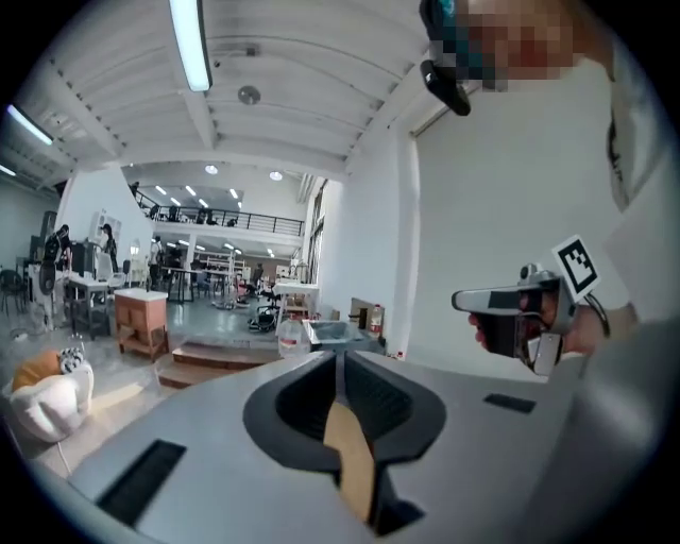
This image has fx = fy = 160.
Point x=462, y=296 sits 16.2 centimeters from the camera.
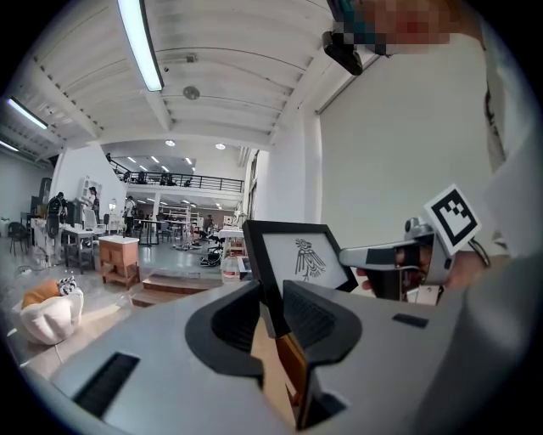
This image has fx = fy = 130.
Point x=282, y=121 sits 174.2 centimeters from the camera.
